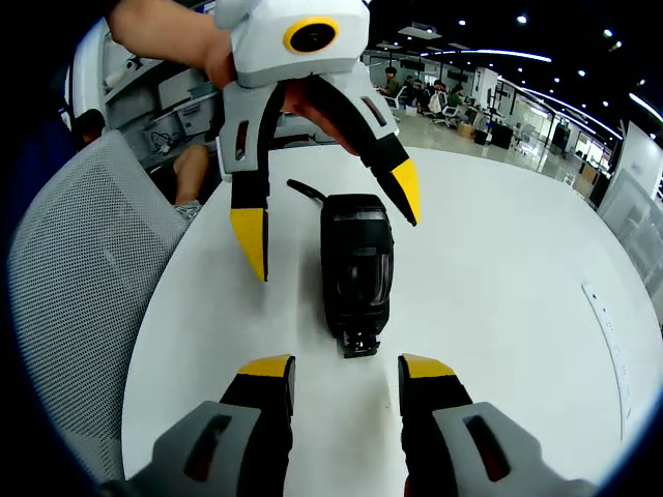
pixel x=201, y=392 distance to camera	0.114 meters
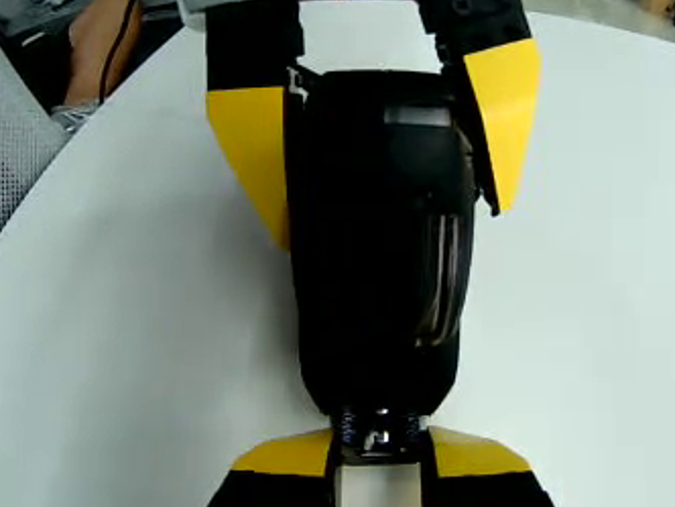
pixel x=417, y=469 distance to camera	0.119 meters
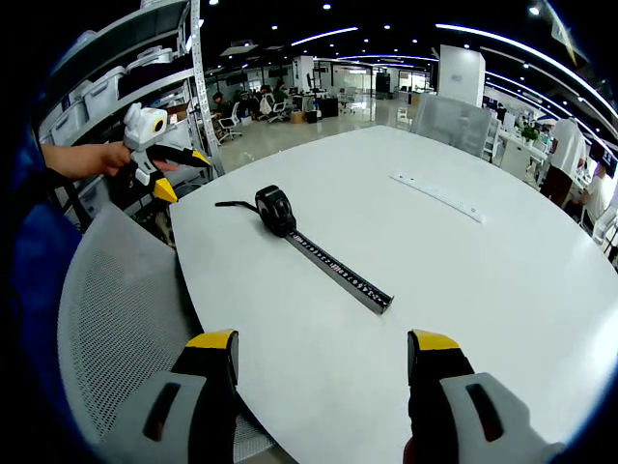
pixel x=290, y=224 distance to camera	0.383 meters
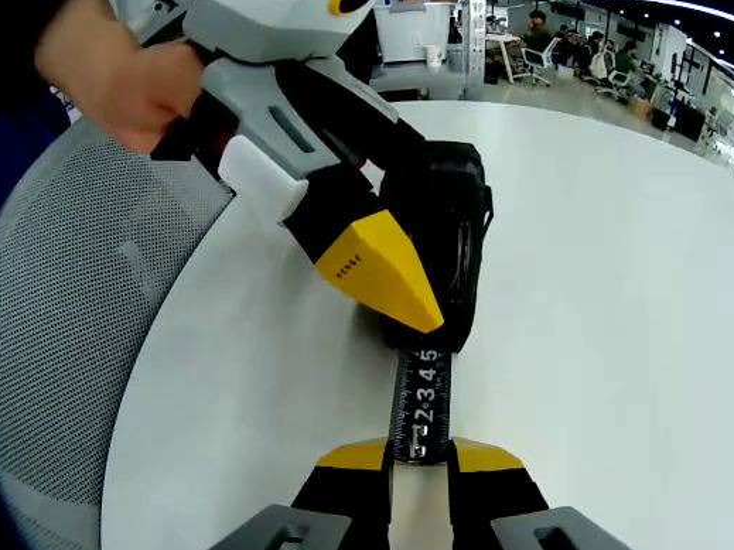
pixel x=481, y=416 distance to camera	0.119 meters
